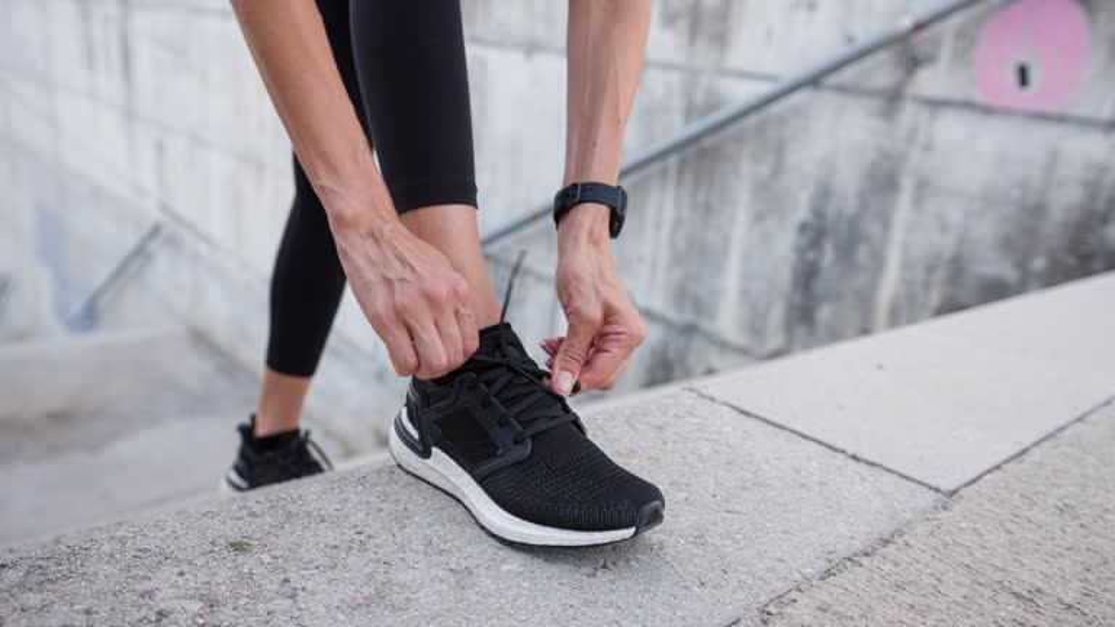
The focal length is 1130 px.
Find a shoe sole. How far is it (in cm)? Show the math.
Location: (495, 513)
Edges: (391, 455), (629, 539)
Apparent size = sqrt((629 - 391)**2 + (539 - 455)**2) = 252 px
True size ~ 19.1 cm
Depth = focal length * true size / apparent size = 1130 * 19.1 / 252 = 85.6 cm
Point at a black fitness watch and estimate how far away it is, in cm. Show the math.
Location: (594, 196)
Edges: (553, 198), (626, 208)
Apparent size = sqrt((626 - 553)**2 + (208 - 198)**2) = 74 px
True size ~ 6.0 cm
Depth = focal length * true size / apparent size = 1130 * 6.0 / 74 = 91.6 cm
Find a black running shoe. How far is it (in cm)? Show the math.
Location: (519, 453)
Edges: (411, 383), (640, 531)
Apparent size = sqrt((640 - 411)**2 + (531 - 383)**2) = 273 px
True size ~ 21.1 cm
Depth = focal length * true size / apparent size = 1130 * 21.1 / 273 = 87.3 cm
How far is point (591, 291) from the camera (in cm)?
87.8
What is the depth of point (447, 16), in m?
0.898
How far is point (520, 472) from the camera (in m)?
0.854
